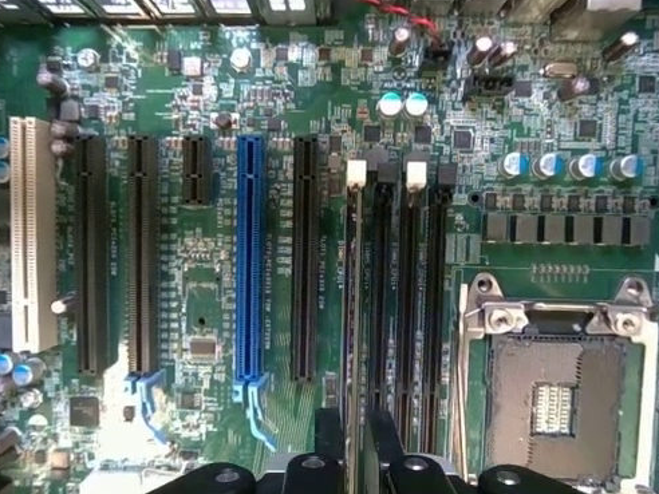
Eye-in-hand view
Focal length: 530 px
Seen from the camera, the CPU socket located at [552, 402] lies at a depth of 20.0 cm.
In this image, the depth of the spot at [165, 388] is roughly 20.4 cm.
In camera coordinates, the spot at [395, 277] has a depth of 19.9 cm.
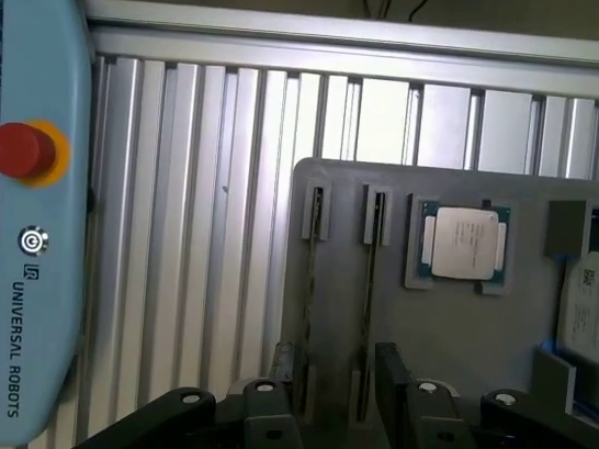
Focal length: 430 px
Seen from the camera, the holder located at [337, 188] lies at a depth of 27.2 cm.
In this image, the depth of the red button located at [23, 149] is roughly 22.5 cm.
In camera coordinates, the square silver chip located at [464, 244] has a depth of 25.7 cm.
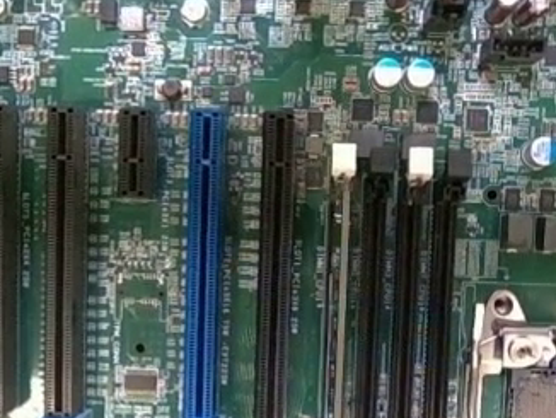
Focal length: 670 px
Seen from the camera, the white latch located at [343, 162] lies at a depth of 18.2 cm.
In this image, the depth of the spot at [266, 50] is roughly 20.2 cm.
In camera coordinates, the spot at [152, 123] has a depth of 19.7 cm.
